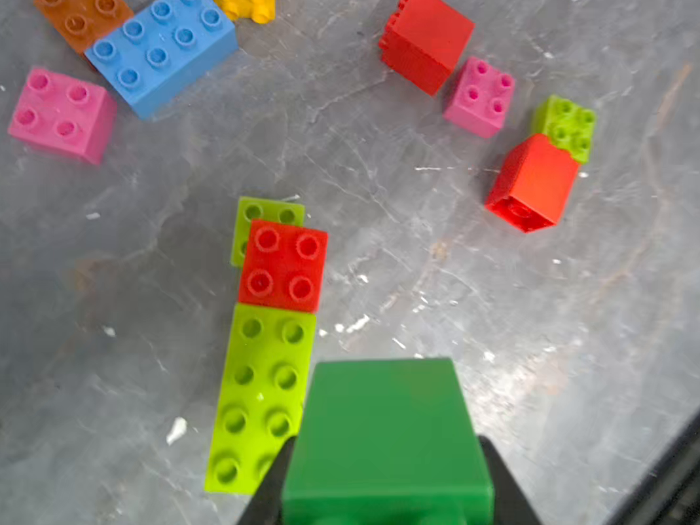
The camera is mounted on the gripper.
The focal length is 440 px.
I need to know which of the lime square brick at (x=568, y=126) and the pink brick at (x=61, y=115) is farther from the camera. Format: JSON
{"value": "lime square brick"}

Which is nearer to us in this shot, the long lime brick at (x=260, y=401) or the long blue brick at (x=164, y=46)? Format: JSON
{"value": "long lime brick"}

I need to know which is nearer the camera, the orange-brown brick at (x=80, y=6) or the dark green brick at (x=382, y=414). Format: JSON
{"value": "dark green brick"}

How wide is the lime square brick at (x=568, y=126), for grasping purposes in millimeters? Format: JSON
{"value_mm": 36}

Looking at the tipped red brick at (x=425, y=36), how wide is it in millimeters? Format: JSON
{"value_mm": 43}

